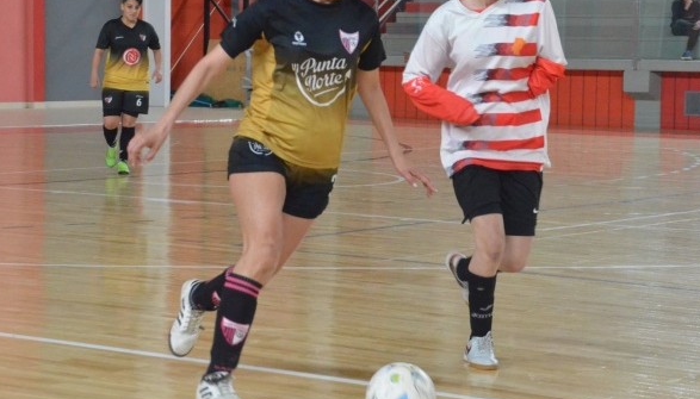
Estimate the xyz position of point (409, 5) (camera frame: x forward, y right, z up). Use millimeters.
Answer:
(26792, 1129, 3681)

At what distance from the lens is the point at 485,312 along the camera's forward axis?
5324mm

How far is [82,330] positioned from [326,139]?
1583 millimetres

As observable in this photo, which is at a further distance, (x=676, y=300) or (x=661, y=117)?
(x=661, y=117)

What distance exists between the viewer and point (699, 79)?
22.3 m

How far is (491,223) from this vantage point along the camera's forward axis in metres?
5.24

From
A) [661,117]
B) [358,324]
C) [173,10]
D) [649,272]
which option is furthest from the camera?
[173,10]

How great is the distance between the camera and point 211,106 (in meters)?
28.3

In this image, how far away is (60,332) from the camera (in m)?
5.65

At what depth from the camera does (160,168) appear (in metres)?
14.2

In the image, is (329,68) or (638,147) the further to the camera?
(638,147)

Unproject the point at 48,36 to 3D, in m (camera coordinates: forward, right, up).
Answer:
(26.60, -5.69, 3.08)

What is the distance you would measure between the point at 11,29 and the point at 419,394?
2291 centimetres

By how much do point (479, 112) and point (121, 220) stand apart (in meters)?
4.88

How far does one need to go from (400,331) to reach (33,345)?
150 centimetres

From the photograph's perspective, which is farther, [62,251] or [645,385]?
[62,251]

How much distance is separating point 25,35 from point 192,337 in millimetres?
22136

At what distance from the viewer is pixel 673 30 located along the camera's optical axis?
22246mm

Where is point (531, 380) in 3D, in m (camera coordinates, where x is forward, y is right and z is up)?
(5.01, 0.64, -0.64)

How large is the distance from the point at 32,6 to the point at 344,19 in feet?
73.0

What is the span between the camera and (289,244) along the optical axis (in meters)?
4.85

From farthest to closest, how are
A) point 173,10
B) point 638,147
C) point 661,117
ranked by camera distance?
point 173,10 > point 661,117 > point 638,147

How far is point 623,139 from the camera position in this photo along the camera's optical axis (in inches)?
776
